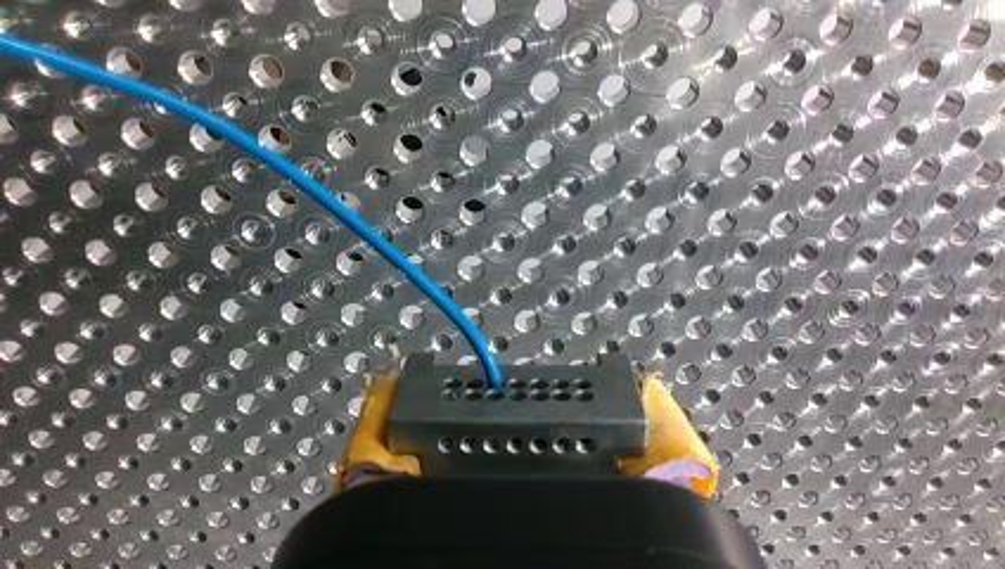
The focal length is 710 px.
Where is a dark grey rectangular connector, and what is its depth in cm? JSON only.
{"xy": [548, 425], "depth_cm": 12.3}
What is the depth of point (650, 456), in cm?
12.3
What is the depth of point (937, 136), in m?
0.22
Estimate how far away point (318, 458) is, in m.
0.28
